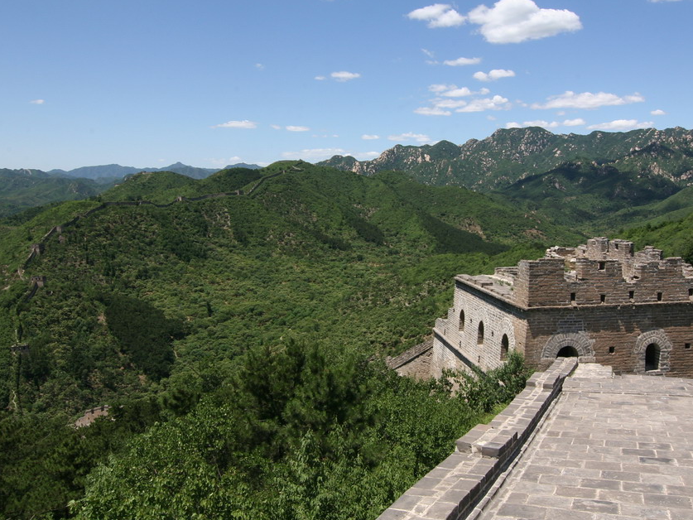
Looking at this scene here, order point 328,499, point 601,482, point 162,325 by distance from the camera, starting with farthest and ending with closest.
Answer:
point 162,325, point 328,499, point 601,482

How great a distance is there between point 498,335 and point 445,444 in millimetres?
5961

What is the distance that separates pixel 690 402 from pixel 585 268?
4.57 meters

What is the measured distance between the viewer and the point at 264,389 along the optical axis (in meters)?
15.5

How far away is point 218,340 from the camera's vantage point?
47198mm

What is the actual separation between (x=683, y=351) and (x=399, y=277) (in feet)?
125

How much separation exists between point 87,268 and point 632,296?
5190cm

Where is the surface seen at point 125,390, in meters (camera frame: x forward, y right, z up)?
(40.81, -16.15, -9.55)

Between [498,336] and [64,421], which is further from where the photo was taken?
[64,421]

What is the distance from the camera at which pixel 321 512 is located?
733 centimetres

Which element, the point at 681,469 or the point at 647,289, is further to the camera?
the point at 647,289

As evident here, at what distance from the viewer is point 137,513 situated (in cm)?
766

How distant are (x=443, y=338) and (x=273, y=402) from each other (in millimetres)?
8376

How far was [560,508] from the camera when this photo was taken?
554 cm

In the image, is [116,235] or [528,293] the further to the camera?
[116,235]

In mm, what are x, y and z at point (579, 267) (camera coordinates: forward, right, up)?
(13616, 5901, -180)

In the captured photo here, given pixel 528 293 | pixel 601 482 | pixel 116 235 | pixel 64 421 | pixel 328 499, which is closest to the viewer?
pixel 601 482

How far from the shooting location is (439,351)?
2206 cm

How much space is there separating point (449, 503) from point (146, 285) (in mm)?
55445

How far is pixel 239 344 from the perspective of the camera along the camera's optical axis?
45.7 meters

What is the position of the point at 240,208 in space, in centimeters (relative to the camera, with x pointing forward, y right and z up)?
(7575, -1447, 707)

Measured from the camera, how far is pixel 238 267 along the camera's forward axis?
63101 mm

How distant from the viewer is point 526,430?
7.92 metres
